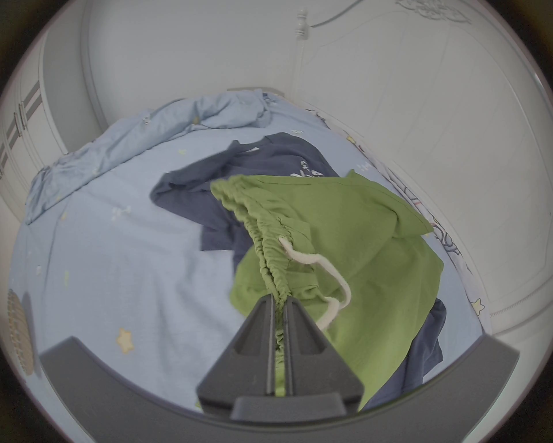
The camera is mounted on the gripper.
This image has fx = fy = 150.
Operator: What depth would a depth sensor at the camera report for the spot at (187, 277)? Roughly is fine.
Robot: about 0.17 meters
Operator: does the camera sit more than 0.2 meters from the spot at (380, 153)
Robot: yes
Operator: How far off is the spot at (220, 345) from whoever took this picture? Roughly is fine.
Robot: about 0.13 meters
